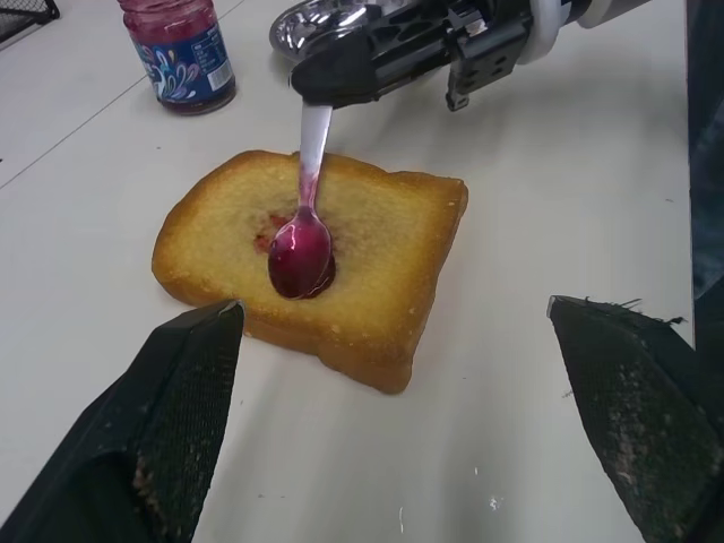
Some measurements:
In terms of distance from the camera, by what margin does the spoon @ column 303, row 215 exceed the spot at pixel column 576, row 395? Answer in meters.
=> 0.105 m
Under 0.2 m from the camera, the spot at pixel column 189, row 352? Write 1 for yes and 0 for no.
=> 1
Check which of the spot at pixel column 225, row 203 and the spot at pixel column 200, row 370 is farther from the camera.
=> The spot at pixel column 225, row 203
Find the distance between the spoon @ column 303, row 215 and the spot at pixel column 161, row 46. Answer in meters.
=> 0.175 m
